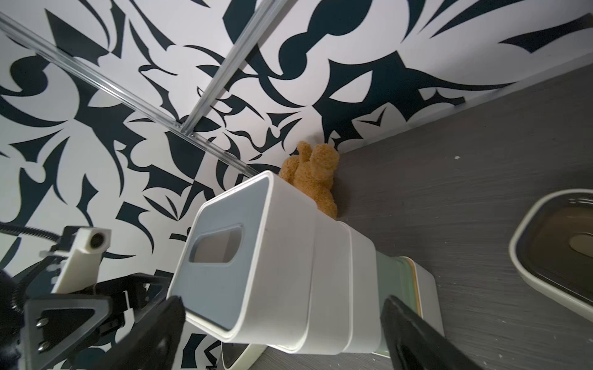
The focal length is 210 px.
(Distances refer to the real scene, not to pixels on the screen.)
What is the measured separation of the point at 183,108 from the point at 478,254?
849 millimetres

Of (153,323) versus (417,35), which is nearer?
(153,323)

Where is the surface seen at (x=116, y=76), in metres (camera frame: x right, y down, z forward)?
(-0.533, -0.327, 0.658)

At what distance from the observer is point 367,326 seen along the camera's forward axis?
0.700ft

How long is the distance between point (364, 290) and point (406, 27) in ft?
1.42

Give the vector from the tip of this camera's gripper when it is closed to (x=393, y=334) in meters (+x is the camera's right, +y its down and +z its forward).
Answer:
(0.044, 0.006, -0.010)

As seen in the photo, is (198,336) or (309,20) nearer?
(309,20)

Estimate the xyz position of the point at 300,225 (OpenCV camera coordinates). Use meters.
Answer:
(0.013, 0.032, 0.185)

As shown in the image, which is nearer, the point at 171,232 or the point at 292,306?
the point at 292,306

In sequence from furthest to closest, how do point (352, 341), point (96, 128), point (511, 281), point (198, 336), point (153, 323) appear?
point (198, 336) > point (96, 128) > point (511, 281) > point (352, 341) > point (153, 323)

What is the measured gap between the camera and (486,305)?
12.12 inches

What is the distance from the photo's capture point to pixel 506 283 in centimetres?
30.1

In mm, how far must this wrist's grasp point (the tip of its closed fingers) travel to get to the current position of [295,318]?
76

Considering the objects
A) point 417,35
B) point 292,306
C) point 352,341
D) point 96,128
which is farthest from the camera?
point 96,128

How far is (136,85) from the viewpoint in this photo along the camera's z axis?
671mm

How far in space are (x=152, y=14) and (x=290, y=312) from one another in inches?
24.32

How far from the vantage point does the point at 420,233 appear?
1.357 ft

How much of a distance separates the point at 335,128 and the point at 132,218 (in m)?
0.71

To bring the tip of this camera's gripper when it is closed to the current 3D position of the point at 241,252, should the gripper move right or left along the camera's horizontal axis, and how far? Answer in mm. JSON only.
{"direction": "left", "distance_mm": 36}

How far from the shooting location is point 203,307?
182mm

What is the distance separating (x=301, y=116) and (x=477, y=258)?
0.51m

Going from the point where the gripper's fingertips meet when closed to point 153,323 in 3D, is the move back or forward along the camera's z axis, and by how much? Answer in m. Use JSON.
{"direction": "back", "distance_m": 0.020}

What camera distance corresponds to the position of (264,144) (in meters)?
0.81

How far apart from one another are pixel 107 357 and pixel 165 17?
1.981ft

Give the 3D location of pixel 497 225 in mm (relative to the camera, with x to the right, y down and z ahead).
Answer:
(340, 57, 333)

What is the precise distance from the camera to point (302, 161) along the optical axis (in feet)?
2.15

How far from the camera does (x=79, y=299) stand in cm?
22.4
